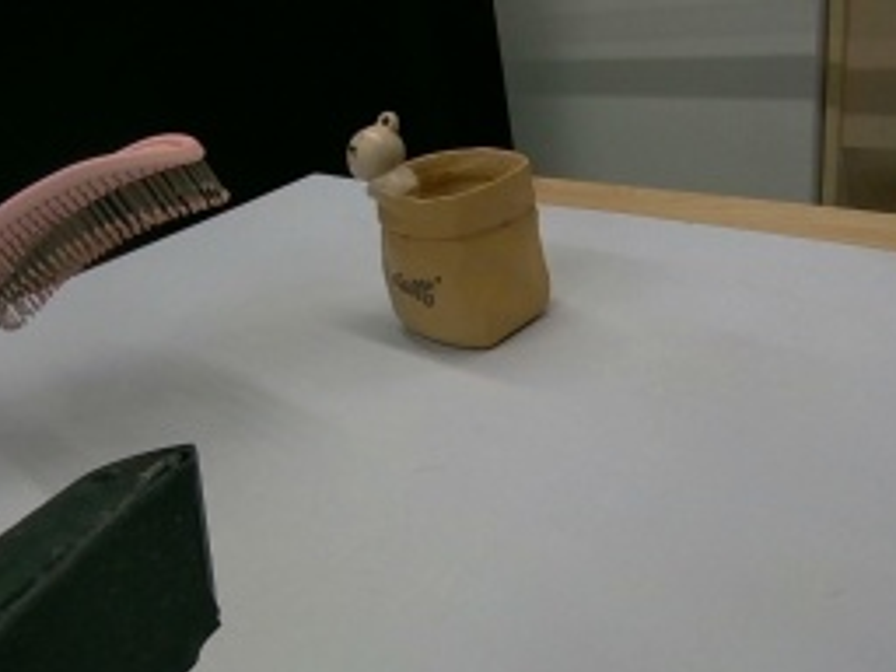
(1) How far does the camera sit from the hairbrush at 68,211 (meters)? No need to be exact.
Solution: The camera is 0.31 m from the hairbrush at 68,211.
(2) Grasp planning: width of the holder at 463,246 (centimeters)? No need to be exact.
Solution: 8 cm, roughly.
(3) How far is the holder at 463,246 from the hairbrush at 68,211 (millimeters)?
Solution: Looks like 163 mm.
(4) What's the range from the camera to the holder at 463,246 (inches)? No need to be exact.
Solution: About 13 in from the camera.
